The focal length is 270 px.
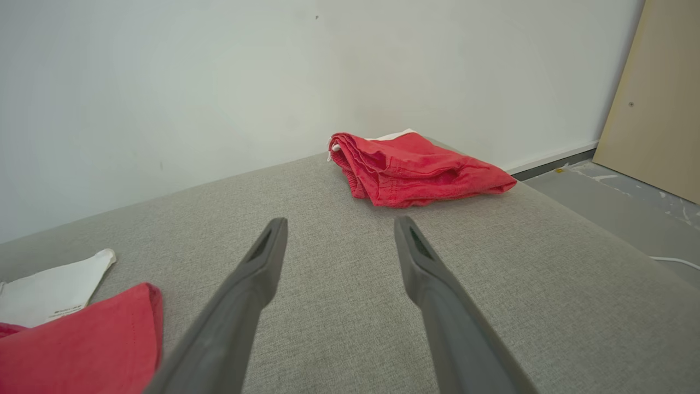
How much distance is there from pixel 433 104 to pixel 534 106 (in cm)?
32.9

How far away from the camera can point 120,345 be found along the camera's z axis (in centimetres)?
16.6

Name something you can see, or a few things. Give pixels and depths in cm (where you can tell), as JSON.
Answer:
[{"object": "wooden board", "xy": [656, 98]}, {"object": "red cloth", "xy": [415, 163], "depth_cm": 26.0}]

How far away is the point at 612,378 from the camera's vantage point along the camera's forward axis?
0.459 ft

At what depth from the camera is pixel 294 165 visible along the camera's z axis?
423 millimetres

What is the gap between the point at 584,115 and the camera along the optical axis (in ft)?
2.609

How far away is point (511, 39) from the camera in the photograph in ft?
2.014

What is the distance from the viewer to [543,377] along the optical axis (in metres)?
0.145

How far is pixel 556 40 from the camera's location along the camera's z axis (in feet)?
2.122

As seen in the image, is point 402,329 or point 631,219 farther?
point 631,219

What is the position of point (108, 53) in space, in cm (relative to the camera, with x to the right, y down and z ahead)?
(-41.2, -28.3, 43.3)

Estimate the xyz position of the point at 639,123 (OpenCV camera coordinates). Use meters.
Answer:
(0.878, -0.289, 0.756)

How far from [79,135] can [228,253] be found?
0.487m

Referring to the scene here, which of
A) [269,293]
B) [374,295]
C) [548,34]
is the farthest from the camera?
[548,34]

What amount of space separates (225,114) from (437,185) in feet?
1.519

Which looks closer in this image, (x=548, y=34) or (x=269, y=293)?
(x=269, y=293)

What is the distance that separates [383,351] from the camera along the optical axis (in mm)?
166

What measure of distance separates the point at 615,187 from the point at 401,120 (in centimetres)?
75.7
